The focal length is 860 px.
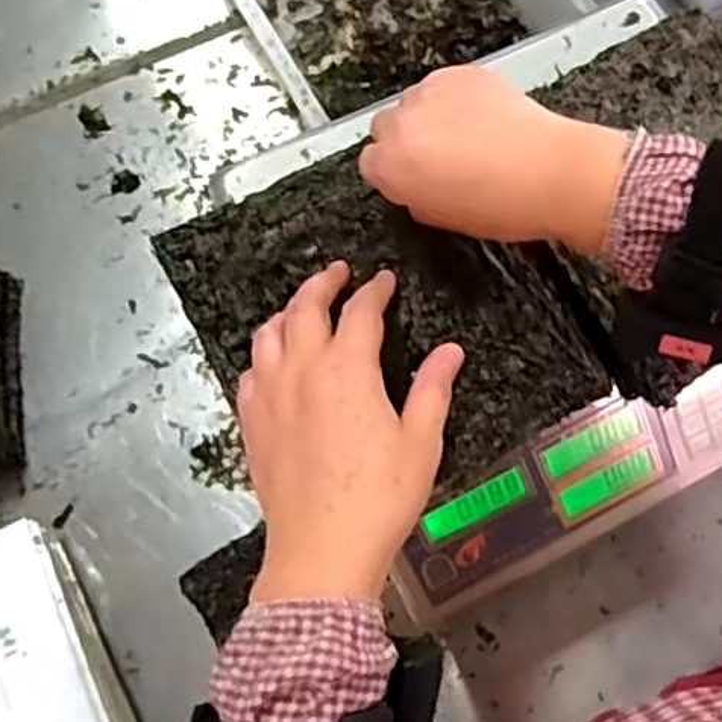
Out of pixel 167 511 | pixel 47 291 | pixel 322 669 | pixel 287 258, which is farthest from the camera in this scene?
pixel 47 291

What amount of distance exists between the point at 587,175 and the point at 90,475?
0.57 metres

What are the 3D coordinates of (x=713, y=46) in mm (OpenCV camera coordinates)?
(224, -201, 505)

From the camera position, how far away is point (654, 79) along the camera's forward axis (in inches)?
19.87

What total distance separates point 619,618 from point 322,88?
0.56m

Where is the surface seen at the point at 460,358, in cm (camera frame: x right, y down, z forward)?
(5.4, -0.2, 44.6)

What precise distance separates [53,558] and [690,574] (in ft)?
1.70

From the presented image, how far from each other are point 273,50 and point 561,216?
1.566 feet

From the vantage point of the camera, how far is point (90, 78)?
36.05 inches

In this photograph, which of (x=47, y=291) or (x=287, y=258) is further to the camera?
(x=47, y=291)

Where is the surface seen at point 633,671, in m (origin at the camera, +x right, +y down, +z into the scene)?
(0.224, 0.250, 0.696)

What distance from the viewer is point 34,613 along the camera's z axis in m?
0.73

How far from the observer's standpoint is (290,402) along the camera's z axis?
16.15 inches

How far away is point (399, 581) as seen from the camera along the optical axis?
54.9cm

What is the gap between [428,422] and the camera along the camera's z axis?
417 millimetres

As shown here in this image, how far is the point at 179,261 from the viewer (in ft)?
1.65

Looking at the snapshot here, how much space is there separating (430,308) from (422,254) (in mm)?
33

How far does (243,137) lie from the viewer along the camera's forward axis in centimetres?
86.6

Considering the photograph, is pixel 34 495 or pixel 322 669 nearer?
pixel 322 669

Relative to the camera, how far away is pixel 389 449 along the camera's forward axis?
0.39m

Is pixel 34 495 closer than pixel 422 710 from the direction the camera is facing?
No

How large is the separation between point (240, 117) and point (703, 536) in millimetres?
586

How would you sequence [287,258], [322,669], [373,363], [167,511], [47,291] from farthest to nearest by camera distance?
[47,291] > [167,511] > [287,258] > [373,363] > [322,669]
